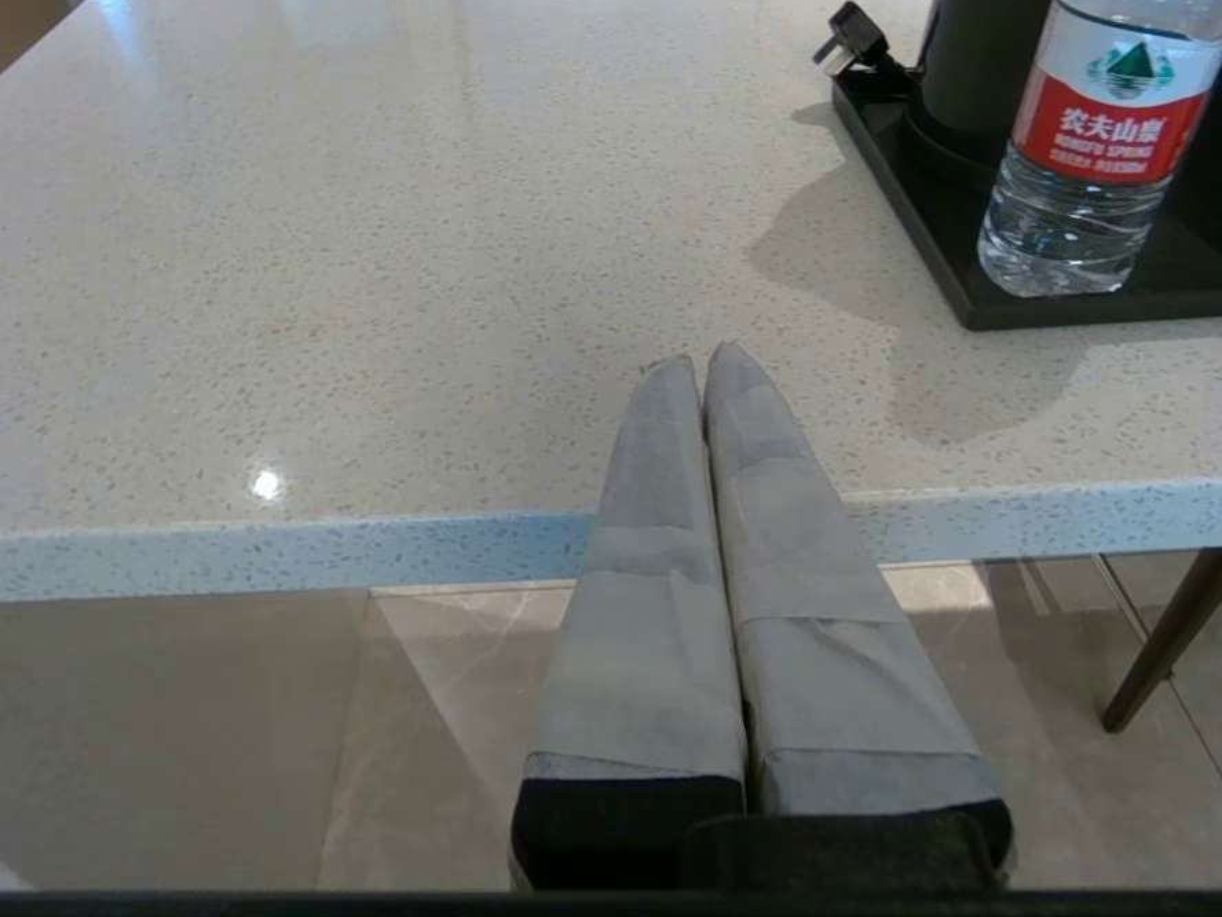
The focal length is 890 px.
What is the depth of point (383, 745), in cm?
121.1
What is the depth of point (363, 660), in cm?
128.8
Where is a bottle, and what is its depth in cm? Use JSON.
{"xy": [1100, 120], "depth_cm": 30.8}
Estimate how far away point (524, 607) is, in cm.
135.2
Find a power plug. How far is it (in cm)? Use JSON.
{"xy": [855, 41], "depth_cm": 47.4}
